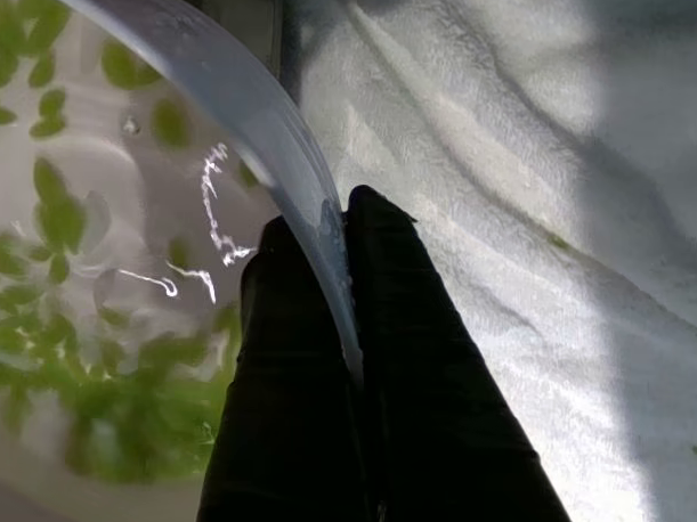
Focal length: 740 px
How far apart are point (369, 117) and point (481, 274) in real space, point to point?
[a] 8.0 cm
[b] 17.5 cm
Answer:
[a]
Under 60 cm from the camera, point (504, 37)?
[a] No
[b] Yes
Answer:
[b]
Which is farther out, point (517, 22) or point (481, 274)?
[a] point (481, 274)
[b] point (517, 22)
Answer:
[a]
Can you tell how far point (361, 35) is from the camera?
[a] 17.4 cm
[b] 10.8 cm
[c] 28.1 cm
[d] 45.4 cm
Answer:
[c]
